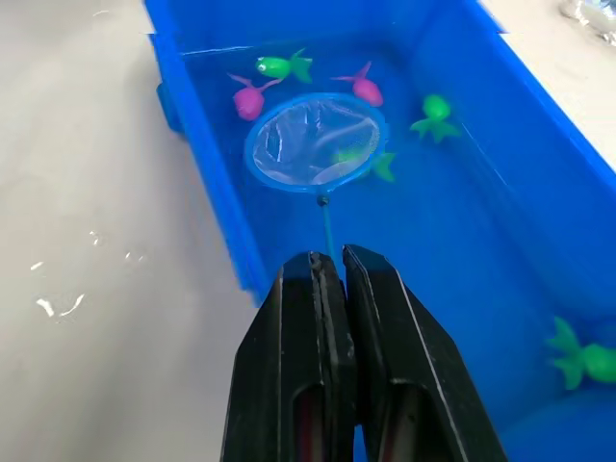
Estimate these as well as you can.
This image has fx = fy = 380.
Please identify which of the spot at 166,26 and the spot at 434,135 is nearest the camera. The spot at 166,26
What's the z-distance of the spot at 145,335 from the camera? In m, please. Approximately 0.179 m
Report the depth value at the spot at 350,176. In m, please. Approximately 0.186 m
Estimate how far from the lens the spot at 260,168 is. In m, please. Approximately 0.180 m
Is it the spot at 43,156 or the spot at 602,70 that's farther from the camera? The spot at 602,70
